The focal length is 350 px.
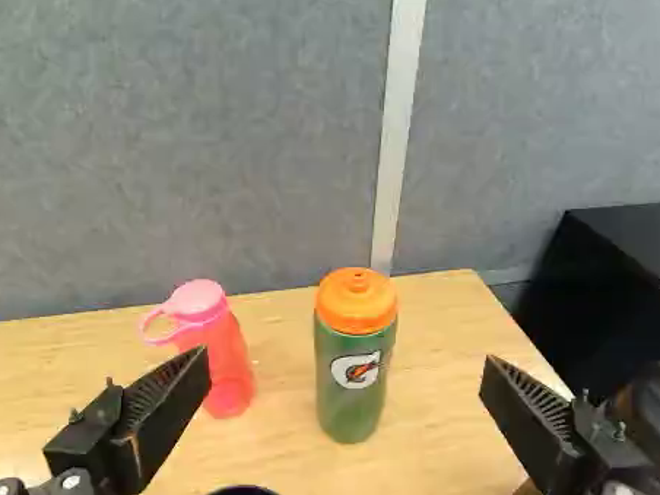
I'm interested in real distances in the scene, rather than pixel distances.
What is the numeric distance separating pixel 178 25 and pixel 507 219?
57.9cm

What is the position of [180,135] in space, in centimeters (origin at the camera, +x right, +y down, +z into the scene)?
(-19.1, -14.3, 47.1)

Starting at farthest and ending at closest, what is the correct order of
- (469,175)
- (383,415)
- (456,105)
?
1. (469,175)
2. (456,105)
3. (383,415)

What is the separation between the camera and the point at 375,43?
0.45 m

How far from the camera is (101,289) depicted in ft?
1.88

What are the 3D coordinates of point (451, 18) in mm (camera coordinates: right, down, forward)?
(152, -282, 451)

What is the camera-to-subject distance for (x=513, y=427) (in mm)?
140

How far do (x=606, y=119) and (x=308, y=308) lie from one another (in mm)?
574

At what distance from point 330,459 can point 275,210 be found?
1.162 ft

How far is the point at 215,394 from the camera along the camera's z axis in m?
0.38

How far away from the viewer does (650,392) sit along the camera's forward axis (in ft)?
0.57

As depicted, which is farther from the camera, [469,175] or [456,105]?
[469,175]

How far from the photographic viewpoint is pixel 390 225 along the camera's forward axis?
0.60 m

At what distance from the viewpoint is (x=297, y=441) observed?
1.256 ft

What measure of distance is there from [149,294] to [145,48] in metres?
0.36

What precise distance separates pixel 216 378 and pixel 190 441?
92 mm

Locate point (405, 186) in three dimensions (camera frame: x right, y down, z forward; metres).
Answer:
(0.122, -0.098, 0.569)

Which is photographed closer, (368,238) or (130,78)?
(130,78)

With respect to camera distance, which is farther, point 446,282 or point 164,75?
point 446,282

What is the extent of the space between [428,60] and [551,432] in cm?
47.5

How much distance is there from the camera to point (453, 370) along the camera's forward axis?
463mm

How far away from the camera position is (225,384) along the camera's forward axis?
374 millimetres

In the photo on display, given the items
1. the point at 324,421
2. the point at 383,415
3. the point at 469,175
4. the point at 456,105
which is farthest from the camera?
the point at 469,175
